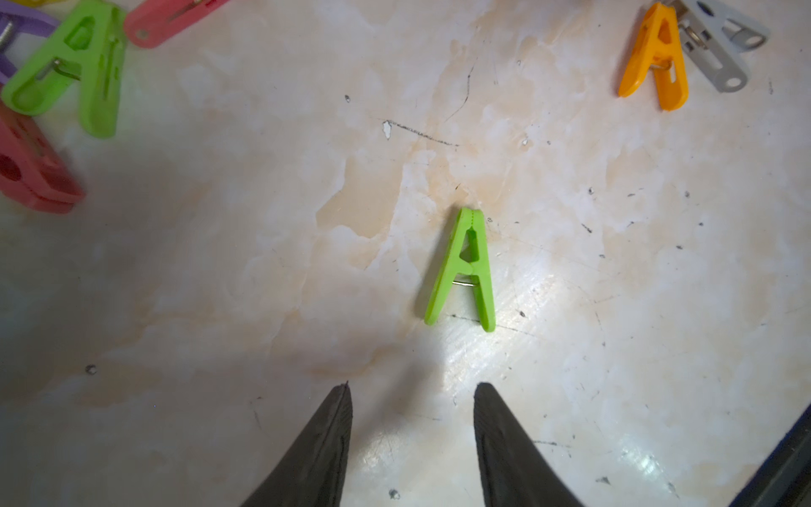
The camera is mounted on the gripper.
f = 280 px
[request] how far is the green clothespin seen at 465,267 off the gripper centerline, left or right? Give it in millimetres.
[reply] 24mm to the right
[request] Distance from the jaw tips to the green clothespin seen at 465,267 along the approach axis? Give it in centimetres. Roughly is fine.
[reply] Around 4cm
